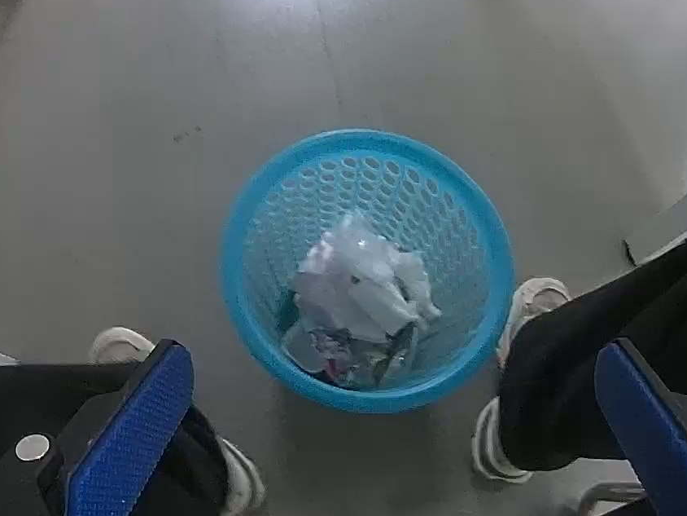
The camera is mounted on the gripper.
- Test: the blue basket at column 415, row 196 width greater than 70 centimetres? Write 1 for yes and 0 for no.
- 0
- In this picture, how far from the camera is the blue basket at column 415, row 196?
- 22.0 inches.
